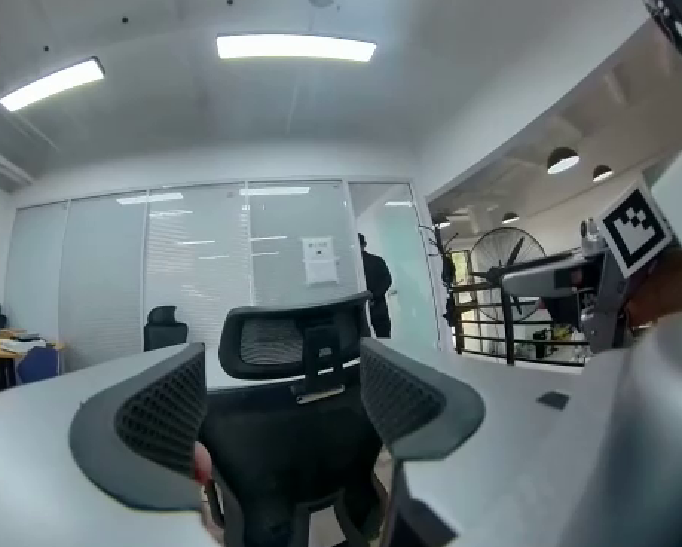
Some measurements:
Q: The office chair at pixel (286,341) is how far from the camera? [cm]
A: Looking through the camera, the office chair at pixel (286,341) is about 40 cm away.
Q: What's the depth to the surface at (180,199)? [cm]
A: The estimated depth of the surface at (180,199) from the camera is 170 cm.
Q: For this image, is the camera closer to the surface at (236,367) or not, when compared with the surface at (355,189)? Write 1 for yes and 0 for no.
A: 1
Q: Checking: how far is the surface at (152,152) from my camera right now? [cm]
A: The distance between the lens and the surface at (152,152) is 158 cm.
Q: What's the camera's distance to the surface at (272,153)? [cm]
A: The surface at (272,153) is at a depth of 203 cm.
